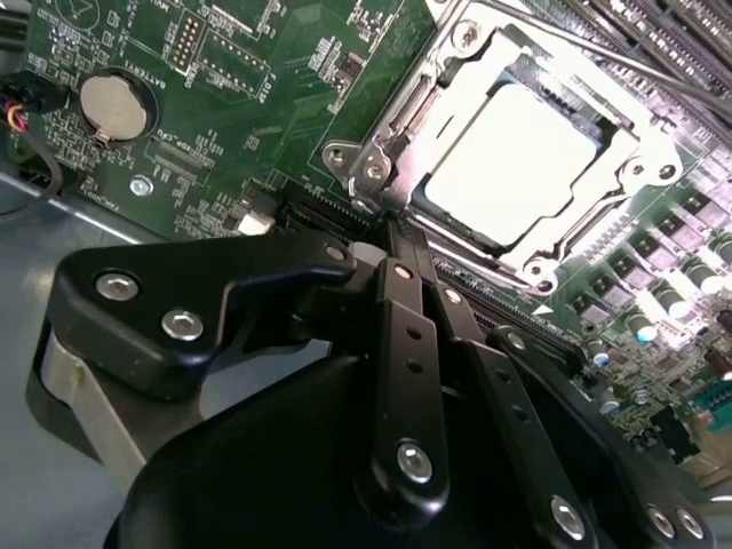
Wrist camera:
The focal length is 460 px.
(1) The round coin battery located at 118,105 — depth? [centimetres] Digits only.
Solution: 13.8
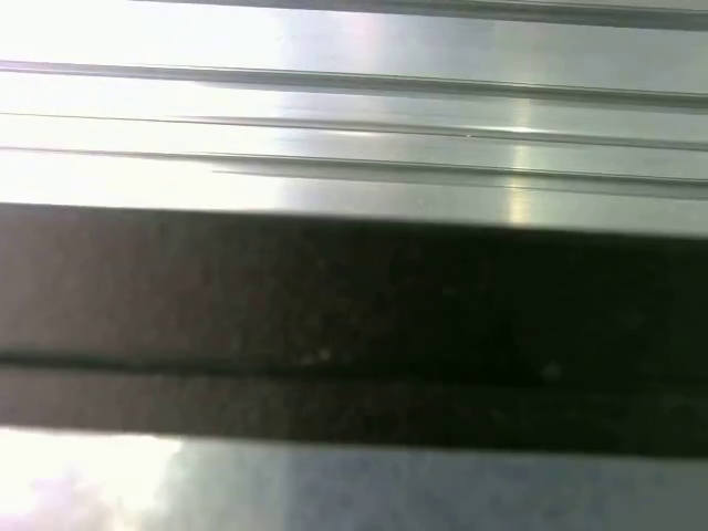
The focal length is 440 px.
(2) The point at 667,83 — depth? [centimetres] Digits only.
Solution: 20.3
